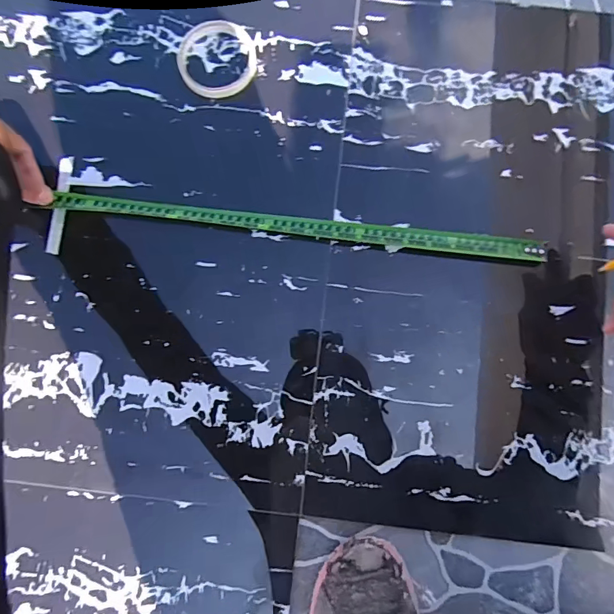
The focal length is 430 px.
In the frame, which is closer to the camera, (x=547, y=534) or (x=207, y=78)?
(x=547, y=534)

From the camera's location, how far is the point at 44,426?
1.496 ft

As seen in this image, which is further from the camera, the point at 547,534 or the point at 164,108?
the point at 164,108

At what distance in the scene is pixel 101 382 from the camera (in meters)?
0.458

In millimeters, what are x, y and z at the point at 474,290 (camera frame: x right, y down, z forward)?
(182, -18, 469)

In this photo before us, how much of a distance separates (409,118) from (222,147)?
0.215 metres

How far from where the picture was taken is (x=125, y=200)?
47.5cm

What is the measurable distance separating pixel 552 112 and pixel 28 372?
0.646m

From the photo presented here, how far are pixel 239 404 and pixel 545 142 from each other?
447mm

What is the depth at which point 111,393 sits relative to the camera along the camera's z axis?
0.456 metres

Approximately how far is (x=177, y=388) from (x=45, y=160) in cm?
29.2

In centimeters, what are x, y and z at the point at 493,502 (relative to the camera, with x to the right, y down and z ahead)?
(19.3, 20.2, 44.5)

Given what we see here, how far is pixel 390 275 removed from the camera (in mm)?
470

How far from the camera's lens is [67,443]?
1.489ft

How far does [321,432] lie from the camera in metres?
0.454

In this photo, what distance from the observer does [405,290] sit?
1.536 ft

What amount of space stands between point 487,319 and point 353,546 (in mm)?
271

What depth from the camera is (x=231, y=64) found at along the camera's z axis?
49.2 centimetres

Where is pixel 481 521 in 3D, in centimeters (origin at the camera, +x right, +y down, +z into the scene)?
(18.1, 22.2, 44.7)

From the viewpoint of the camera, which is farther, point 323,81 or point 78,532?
point 323,81

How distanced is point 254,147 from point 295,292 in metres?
0.170
